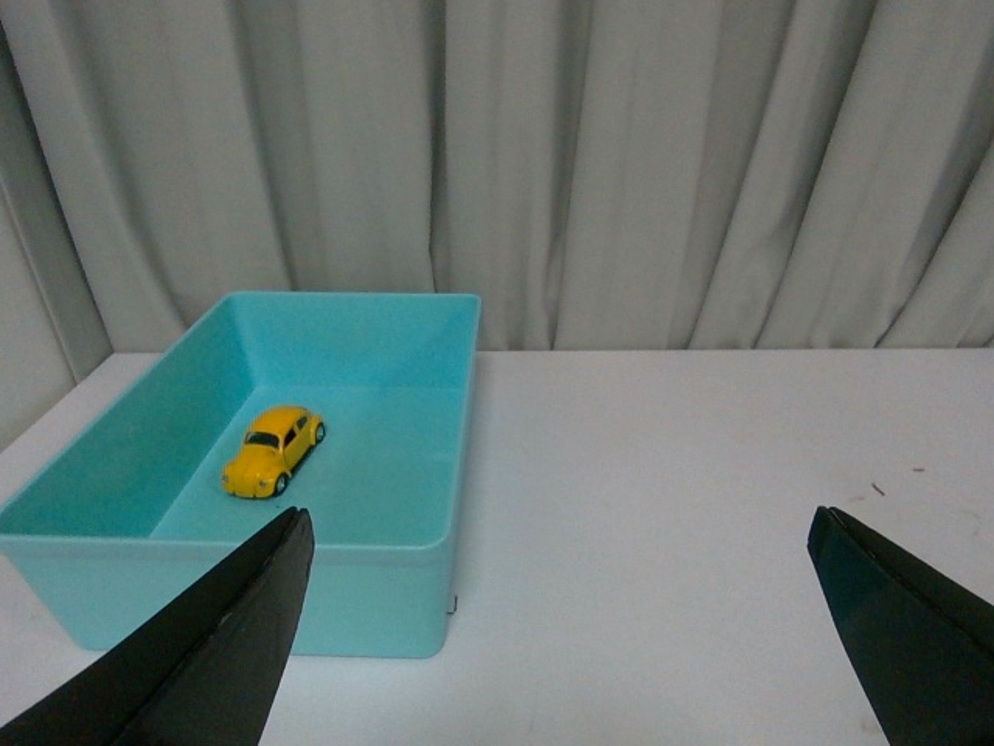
Measured sideways from the fingers, the position of the turquoise bin at (389,592) is 6.4cm to the left.
In image space, the end effector points at the turquoise bin at (389,592) after moving down.
The remaining forward travel before the fingers are even with the turquoise bin at (389,592) is 14.3cm.
